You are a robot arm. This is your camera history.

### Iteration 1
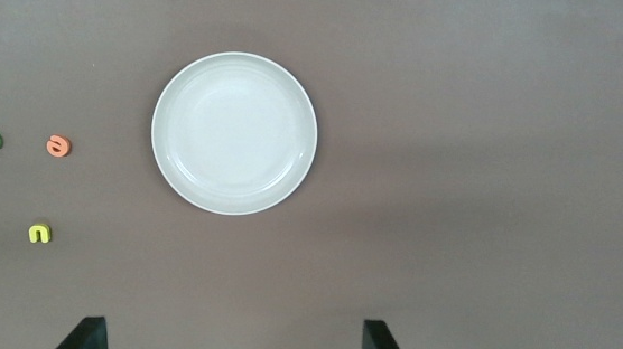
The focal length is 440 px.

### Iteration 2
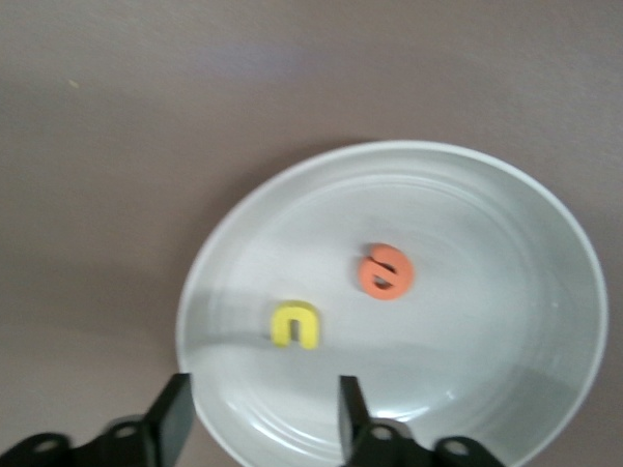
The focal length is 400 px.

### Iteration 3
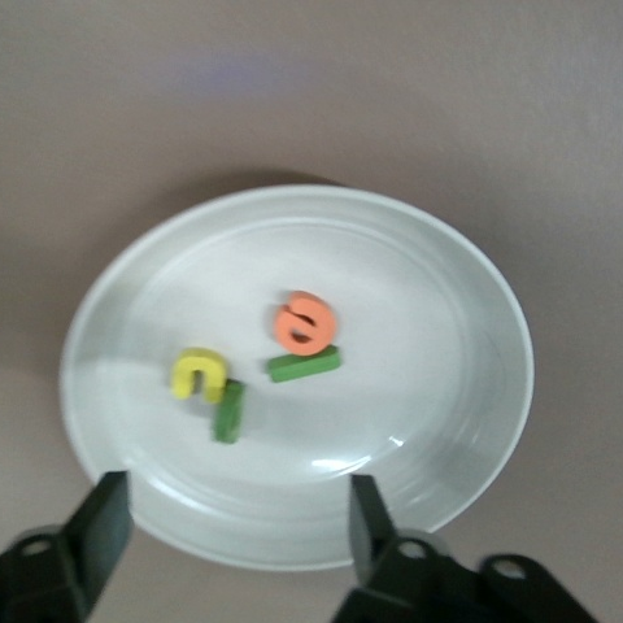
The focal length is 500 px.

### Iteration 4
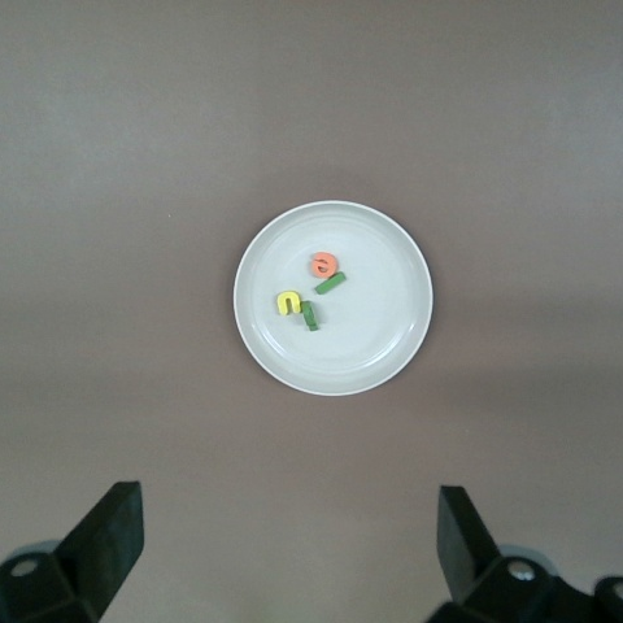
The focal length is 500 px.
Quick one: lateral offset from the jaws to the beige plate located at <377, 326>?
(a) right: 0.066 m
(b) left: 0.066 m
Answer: (a)
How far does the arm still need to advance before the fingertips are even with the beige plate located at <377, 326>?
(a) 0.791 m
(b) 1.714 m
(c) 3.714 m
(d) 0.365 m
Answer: (d)
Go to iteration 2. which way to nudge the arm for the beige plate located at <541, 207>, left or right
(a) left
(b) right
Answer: (b)
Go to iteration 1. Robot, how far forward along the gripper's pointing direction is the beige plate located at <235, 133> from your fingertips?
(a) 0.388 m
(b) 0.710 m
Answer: (a)
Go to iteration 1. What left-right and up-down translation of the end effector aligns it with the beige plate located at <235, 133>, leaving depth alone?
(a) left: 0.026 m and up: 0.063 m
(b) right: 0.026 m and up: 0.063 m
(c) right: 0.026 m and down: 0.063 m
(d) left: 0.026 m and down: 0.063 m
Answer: (a)
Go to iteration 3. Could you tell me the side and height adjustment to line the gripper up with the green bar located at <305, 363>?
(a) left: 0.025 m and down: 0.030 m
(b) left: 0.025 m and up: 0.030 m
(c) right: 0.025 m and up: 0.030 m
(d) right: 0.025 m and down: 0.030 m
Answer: (c)
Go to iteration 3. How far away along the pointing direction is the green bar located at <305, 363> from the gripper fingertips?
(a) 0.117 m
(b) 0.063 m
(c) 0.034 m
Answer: (b)
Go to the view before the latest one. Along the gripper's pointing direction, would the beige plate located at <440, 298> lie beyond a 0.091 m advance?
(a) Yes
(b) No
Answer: (b)
